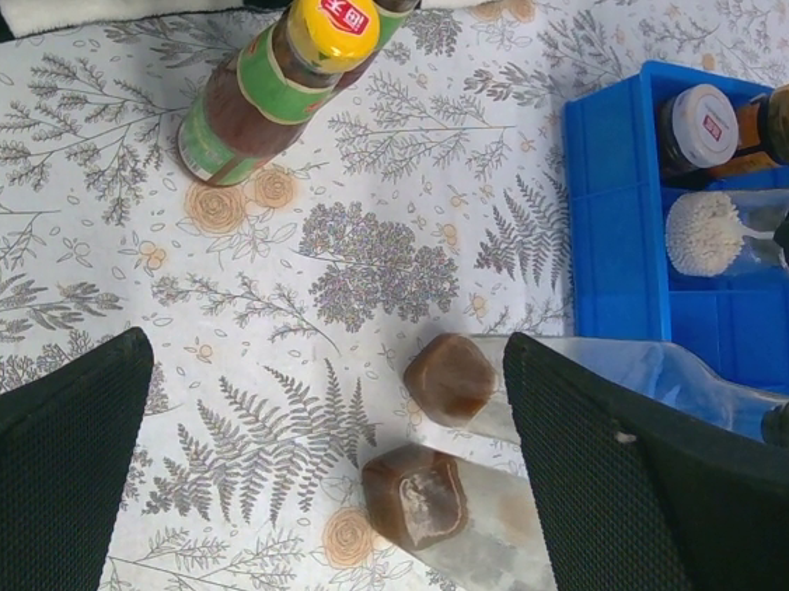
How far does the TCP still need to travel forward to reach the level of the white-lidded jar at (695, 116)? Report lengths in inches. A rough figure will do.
11
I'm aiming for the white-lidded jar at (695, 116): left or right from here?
right
